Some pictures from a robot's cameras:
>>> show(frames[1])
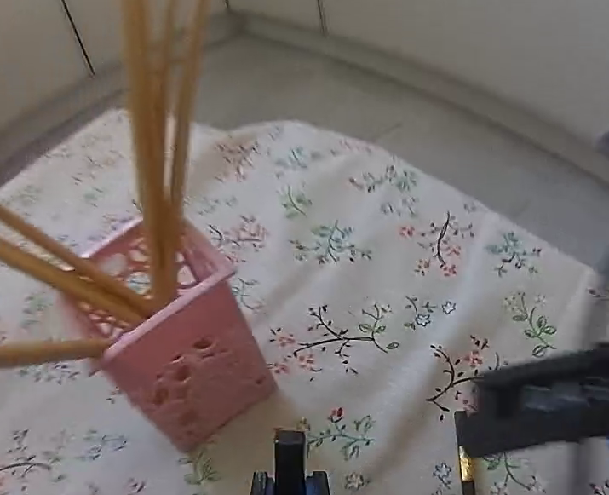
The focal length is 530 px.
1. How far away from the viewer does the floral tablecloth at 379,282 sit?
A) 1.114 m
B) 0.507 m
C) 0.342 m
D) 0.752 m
C)
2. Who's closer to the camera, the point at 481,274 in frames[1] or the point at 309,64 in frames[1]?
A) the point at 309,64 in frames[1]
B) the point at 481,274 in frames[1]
B)
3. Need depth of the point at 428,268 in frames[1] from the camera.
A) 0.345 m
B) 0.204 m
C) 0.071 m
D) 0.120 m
A)
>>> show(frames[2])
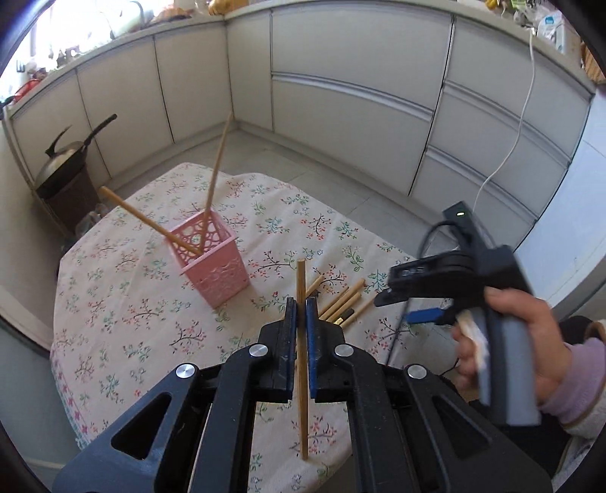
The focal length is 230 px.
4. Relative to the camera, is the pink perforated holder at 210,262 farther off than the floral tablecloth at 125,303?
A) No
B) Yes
A)
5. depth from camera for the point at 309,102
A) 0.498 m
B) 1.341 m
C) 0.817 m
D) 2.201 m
C)
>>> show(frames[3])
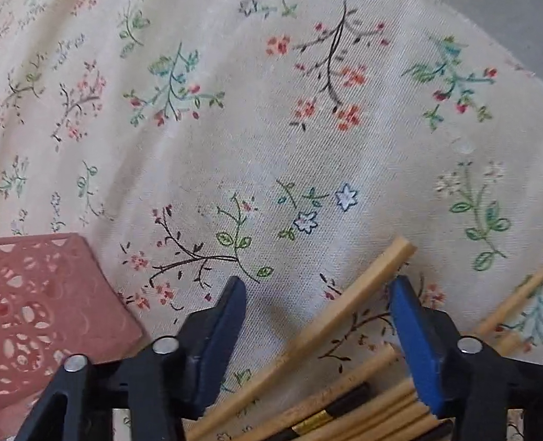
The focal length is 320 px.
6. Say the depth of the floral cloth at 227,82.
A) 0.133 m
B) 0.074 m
A)
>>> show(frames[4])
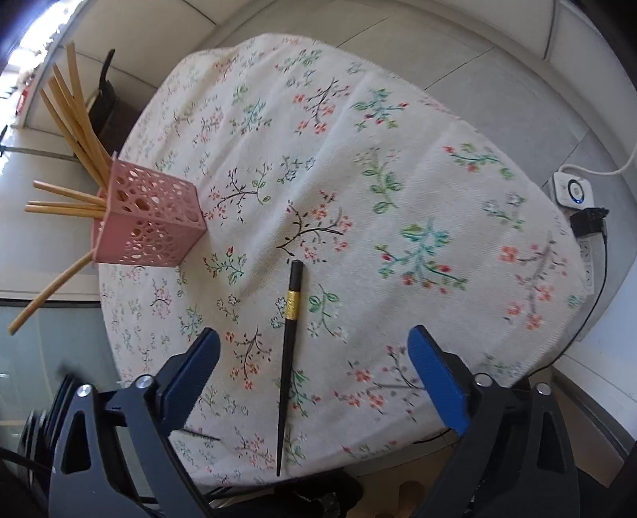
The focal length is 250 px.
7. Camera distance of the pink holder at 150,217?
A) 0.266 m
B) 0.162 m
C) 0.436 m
B)
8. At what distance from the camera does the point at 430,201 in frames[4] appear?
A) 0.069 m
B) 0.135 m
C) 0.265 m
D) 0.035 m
B)
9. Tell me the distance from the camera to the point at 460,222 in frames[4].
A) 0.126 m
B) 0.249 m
A)
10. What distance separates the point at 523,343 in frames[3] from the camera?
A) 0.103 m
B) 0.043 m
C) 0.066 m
A)
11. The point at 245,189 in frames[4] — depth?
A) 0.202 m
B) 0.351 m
A)
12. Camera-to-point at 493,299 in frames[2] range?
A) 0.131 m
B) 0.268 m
A)
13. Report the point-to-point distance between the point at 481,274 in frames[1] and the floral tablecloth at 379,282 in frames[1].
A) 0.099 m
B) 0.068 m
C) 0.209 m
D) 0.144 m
B)
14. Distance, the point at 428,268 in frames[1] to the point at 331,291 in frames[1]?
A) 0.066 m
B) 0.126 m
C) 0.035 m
A)
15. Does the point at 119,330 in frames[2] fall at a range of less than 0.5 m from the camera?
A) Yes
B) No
A)
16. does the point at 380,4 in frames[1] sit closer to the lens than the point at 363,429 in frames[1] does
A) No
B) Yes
A)
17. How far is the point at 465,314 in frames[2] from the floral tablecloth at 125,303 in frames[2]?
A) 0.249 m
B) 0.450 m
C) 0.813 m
B)
